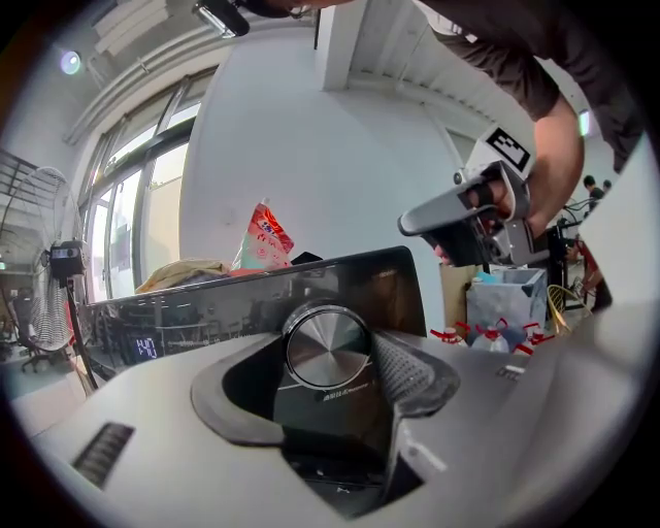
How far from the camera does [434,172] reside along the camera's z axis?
1.056 meters

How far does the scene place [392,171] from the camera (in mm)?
990

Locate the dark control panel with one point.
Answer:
[185,314]

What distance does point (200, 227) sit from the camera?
2.646ft

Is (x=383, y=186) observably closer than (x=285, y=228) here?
No

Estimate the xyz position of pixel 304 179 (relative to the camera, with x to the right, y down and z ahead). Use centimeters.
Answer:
(-14.8, -50.6, 90.3)

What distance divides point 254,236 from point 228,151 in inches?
39.88

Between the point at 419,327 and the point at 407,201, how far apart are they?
1090 millimetres

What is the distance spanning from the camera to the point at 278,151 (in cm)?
89.1

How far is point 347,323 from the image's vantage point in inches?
4.22

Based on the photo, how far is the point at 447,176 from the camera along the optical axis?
1.078m

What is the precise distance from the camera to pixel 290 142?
903 millimetres

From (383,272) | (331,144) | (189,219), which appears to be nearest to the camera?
(383,272)

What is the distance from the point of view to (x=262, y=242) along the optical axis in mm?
362

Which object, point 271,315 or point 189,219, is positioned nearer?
point 271,315

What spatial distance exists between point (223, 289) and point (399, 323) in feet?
0.527

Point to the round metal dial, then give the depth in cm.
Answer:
[327, 347], 10.4 cm

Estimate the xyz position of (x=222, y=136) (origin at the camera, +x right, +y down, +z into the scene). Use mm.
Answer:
(-799, -936, 842)

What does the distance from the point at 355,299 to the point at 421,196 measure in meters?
1.222
